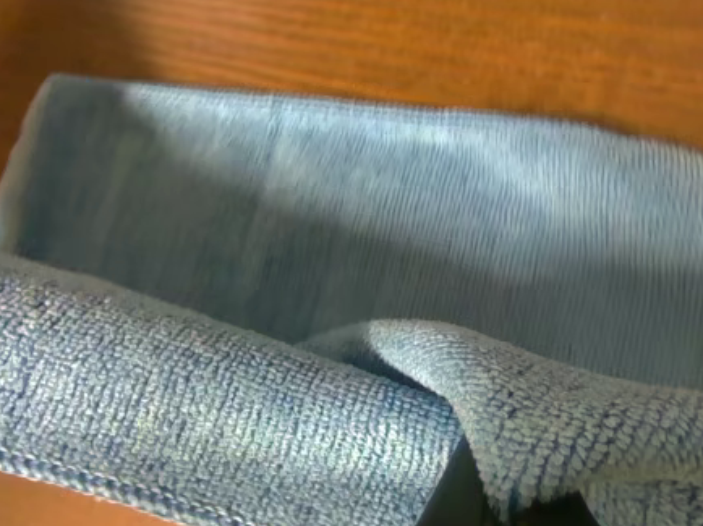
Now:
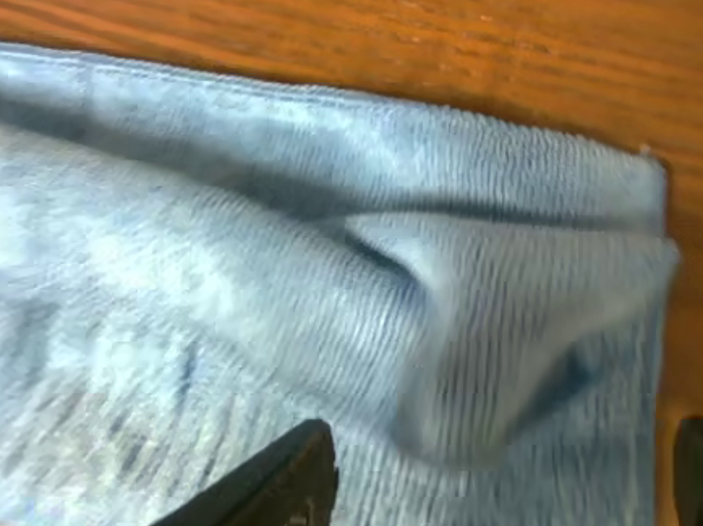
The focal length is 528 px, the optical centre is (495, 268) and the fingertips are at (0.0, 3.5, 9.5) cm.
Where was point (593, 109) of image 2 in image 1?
[695, 121]
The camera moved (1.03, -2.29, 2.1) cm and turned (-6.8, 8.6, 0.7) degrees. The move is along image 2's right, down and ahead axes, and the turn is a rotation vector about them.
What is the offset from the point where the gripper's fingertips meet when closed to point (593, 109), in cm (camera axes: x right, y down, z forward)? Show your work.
Match in image 1: (695, 121)
Lens distortion: small
Without the rotation = (695, 121) rotated by (6.8, -8.6, -0.7) degrees = (613, 57)
Parallax in y = 57 − 109 = -52 px
Pixels from centre = 57 − 268 = -211 px
Depth = (focal length × move down − pixels from centre × move ahead) / parallax = (528 × (-2.29) − (-211) × 2.1) / (-52) = (-1209.12 − (-443.1)) / (-52) = -766.02 / (-52) = 14.7 cm
Right of the camera = (x − centre x) × depth / focal length = (593 − 495) × 14.7 / 528 = 2.7 cm
Down from the camera = (y − centre y) × depth / focal length = (109 − 268) × 14.7 / 528 = -4.4 cm
From the fingertips = (right, down, depth) − fingertips = (2.7, -4.4, 14.7) − (0.0, 3.5, 9.5) = (2.7, -7.9, 5.2) cm
Between the fingers? no
